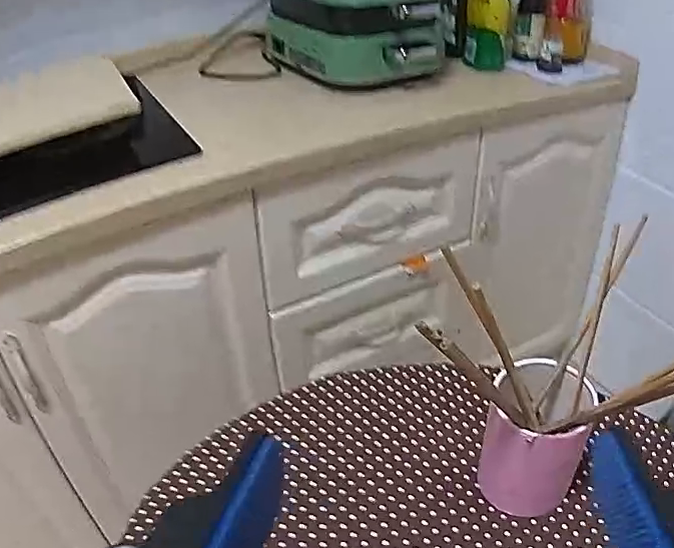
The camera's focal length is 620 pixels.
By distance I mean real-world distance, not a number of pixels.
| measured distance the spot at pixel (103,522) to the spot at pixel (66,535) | 3.0 inches. |
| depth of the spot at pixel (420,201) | 39.1 inches. |
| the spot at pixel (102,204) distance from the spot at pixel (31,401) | 12.1 inches. |
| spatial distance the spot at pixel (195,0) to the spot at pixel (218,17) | 2.6 inches. |
